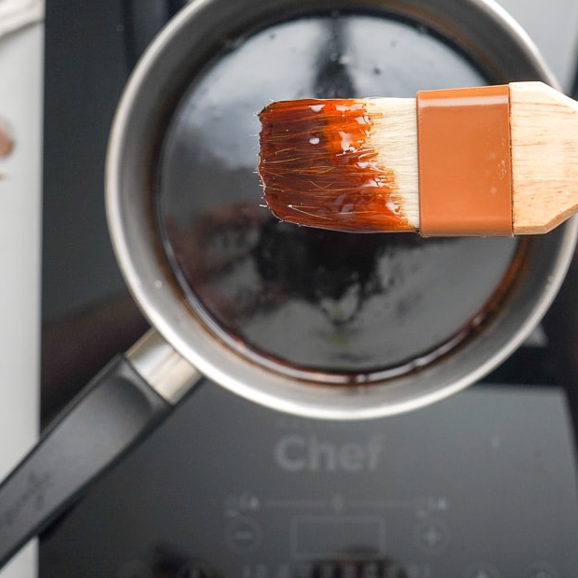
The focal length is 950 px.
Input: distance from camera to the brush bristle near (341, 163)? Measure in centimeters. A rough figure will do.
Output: Maybe 27cm.
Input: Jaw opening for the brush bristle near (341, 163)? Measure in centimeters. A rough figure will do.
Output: I'd estimate 4cm.
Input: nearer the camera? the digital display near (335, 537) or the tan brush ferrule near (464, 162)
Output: the tan brush ferrule
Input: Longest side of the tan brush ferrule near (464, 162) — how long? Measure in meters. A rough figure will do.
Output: I'd guess 0.04m.
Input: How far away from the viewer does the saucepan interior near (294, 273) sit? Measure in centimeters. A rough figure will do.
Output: About 34cm.
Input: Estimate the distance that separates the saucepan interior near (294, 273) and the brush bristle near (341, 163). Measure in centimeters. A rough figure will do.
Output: The distance is about 9cm.
